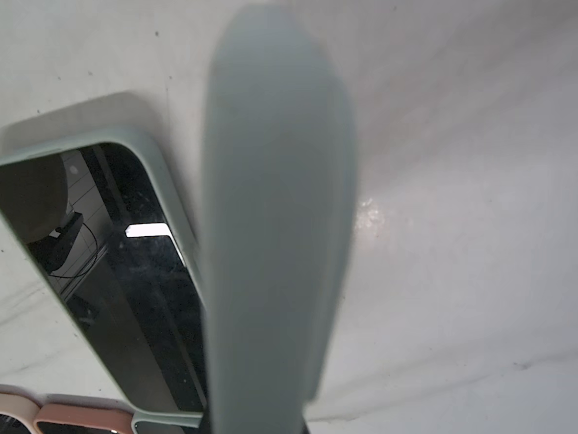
Guess how far point (396, 179) is from the lens. Don't use digits.

eleven centimetres

Need to know how much deeper point (47, 396) is than point (508, 424). Don't use digits.

three centimetres

What's the camera depth reading for point (122, 153)? Don't use digits.

ten centimetres

Which one is closer up, point (561, 148) or point (156, 297)?

point (561, 148)

Tell me how far into the scene point (364, 145) sits, measured from the camera. Don't use digits.

eleven centimetres

I need the actual distance from point (47, 396) to point (156, 297), not the on-screen one. Don't use digits.

fourteen centimetres

